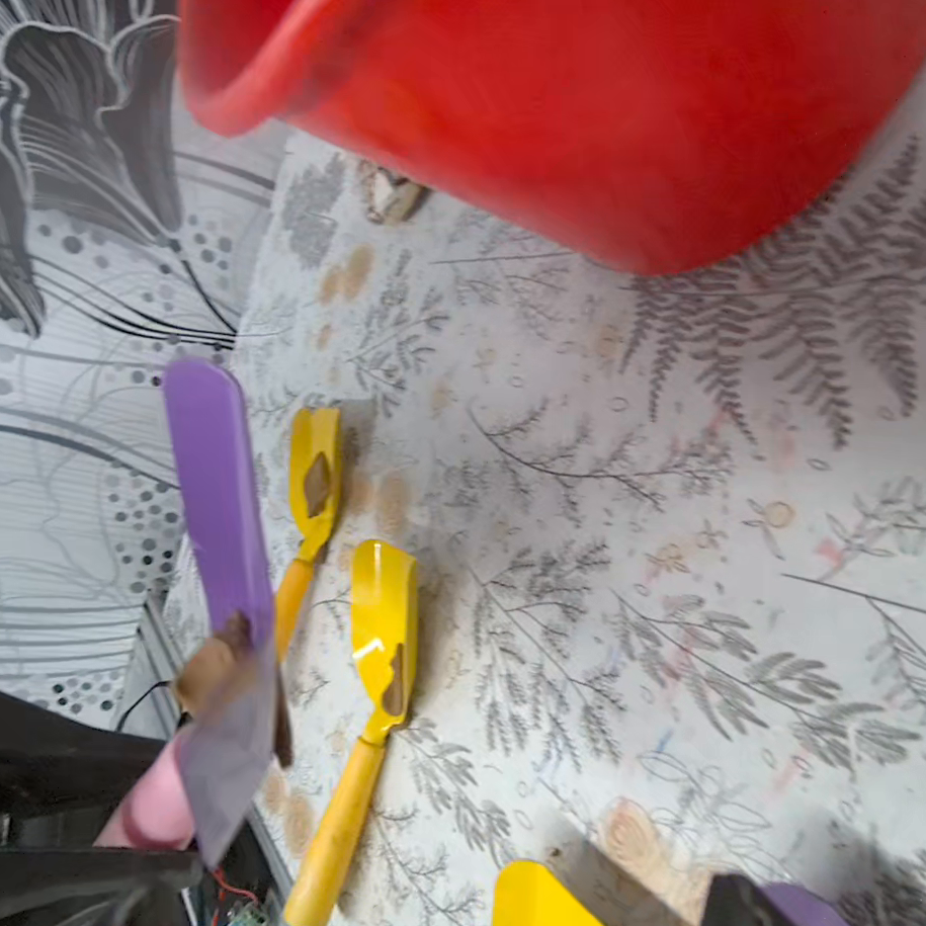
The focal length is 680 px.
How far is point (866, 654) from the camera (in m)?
0.202
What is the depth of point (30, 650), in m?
0.735
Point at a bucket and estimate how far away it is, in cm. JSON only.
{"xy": [581, 75], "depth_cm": 17.0}
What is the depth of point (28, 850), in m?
0.176
